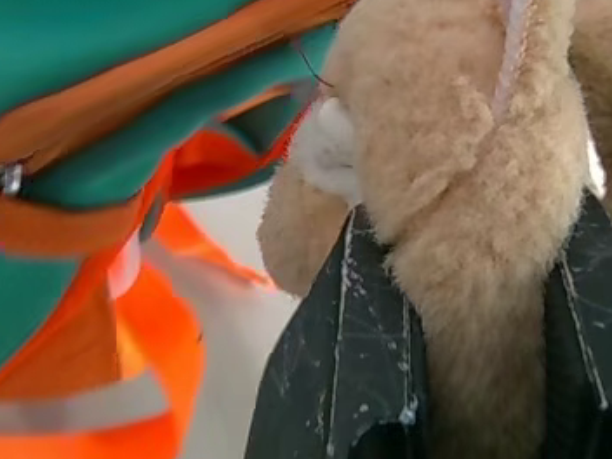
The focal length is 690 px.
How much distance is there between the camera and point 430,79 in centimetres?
7.2

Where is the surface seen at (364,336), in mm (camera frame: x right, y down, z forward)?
(5, 9, 63)

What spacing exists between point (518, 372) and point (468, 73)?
31 millimetres

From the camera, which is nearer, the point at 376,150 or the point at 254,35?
the point at 376,150

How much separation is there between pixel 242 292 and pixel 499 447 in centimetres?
44.6

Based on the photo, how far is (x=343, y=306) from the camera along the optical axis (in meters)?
0.066

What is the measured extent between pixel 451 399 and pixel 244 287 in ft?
1.485

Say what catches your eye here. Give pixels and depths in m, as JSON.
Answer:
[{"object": "tan plush charm", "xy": [508, 176], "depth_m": 0.065}]

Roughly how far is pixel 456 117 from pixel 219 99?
6.8 cm

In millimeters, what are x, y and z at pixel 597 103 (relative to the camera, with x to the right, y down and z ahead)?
(36, -16, 82)

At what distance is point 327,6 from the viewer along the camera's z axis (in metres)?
0.113

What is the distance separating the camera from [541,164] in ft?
0.215

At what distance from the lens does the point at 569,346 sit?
0.059 meters

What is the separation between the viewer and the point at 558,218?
2.57 inches

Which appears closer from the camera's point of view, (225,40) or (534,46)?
(534,46)

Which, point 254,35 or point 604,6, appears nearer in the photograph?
point 604,6

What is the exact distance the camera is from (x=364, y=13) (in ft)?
0.286

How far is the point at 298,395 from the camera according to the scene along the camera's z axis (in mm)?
62
